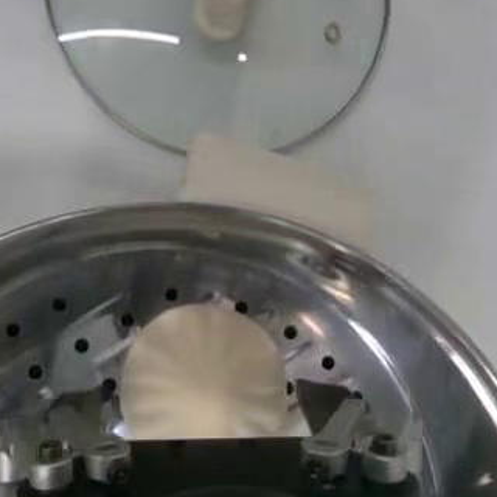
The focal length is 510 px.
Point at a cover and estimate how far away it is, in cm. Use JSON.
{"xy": [157, 53], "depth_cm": 41.2}
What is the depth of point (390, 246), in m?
0.42
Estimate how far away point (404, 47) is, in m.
0.44
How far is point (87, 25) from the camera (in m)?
0.41
